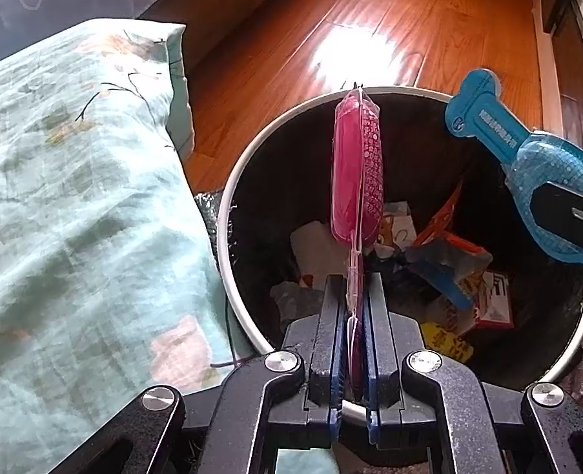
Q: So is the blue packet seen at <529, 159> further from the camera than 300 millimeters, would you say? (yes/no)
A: no
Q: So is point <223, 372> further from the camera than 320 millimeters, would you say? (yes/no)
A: no
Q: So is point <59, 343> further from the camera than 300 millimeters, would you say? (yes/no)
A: no
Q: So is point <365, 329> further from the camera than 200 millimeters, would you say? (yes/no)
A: no
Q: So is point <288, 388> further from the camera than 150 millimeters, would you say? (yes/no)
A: no
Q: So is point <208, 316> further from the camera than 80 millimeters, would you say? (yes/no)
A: yes
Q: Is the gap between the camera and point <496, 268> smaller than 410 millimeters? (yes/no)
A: yes
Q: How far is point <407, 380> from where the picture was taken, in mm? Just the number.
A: 77
